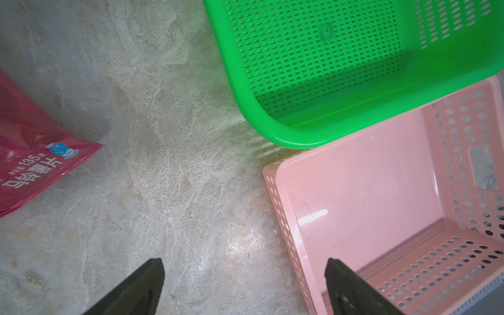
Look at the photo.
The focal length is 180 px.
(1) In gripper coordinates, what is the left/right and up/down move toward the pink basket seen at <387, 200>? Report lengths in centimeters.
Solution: 23.8 centimeters right; 9.7 centimeters down
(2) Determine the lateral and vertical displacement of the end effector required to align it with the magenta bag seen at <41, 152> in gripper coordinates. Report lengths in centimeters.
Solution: 17.0 centimeters left; 3.0 centimeters up
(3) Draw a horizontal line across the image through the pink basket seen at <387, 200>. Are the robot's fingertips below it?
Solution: yes
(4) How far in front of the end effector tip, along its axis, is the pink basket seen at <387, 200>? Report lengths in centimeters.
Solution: 17.5 centimeters
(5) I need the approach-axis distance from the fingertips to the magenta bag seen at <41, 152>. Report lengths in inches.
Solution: 2.8 inches
